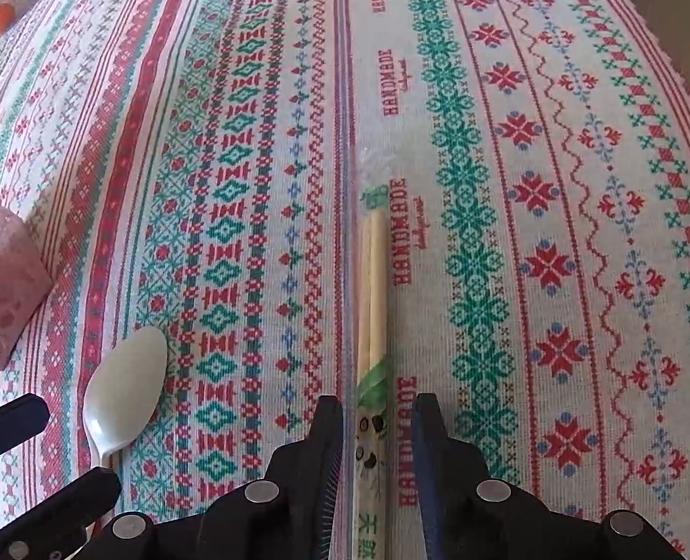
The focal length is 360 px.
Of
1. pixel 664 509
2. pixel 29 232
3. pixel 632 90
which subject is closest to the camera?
pixel 664 509

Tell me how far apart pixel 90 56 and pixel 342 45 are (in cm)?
20.0

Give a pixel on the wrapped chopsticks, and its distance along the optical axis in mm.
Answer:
(372, 282), 146 mm

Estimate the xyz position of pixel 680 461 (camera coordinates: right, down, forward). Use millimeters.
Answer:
(105, 57, 98)

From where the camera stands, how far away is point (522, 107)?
15.4cm

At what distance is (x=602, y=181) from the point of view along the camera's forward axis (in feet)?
0.445

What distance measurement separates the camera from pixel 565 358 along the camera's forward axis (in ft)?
0.398

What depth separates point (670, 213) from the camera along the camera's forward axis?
0.124 metres

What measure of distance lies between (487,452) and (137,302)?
147 mm

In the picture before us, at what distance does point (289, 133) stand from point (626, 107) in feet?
0.469

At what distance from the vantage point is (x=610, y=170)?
0.136 m

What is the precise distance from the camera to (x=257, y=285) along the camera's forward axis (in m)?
0.158

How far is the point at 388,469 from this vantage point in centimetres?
12.5

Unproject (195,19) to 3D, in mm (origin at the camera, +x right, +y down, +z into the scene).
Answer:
(-96, -162, 225)

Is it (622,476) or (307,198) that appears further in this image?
(307,198)

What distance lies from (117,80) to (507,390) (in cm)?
27.2

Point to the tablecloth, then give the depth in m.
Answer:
(552, 129), 0.148 m

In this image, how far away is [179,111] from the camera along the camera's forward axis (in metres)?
0.200

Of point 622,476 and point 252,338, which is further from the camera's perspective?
point 252,338
